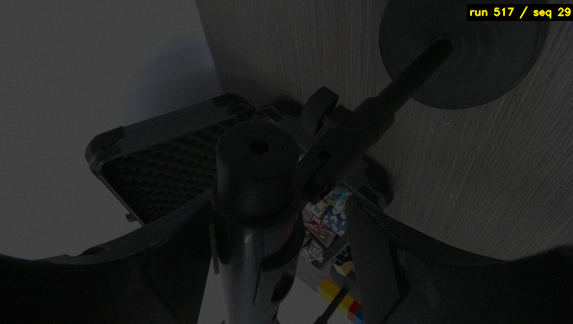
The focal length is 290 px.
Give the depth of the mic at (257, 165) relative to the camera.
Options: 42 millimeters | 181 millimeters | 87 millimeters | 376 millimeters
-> 87 millimeters
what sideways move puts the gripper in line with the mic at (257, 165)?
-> 6 millimeters to the left
